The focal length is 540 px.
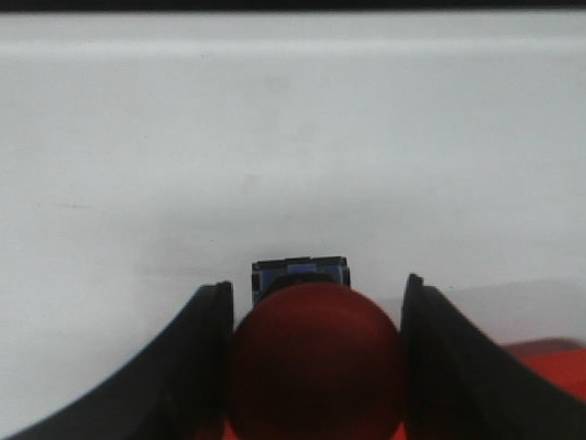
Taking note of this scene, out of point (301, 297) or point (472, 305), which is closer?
point (301, 297)

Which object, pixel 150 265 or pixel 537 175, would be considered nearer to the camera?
pixel 150 265

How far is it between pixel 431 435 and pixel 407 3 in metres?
0.25

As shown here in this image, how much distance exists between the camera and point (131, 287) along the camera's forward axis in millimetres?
254

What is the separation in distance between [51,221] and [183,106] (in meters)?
0.08

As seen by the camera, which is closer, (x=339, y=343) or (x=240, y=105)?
(x=339, y=343)

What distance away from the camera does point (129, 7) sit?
0.879 feet

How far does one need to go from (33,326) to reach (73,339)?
18mm

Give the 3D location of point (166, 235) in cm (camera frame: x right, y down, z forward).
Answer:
(-6.0, 0.7, 25.8)

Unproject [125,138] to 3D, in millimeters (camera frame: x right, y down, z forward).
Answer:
(-79, -39, 260)

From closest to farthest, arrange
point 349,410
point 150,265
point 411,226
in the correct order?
point 349,410 < point 150,265 < point 411,226

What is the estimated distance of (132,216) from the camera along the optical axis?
0.26 m

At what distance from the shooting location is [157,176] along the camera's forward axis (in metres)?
0.26

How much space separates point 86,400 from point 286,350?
0.04 metres

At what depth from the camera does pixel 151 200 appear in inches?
10.19

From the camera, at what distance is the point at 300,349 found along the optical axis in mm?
105

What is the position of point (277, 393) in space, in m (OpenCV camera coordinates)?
(-0.003, 0.033, 0.104)

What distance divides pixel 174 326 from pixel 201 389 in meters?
0.01

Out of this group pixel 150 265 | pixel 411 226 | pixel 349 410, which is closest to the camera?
pixel 349 410

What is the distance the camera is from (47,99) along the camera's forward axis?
0.842ft

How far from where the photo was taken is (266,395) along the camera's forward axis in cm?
10.5

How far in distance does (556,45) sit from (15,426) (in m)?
0.33

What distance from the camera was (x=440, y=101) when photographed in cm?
28.5
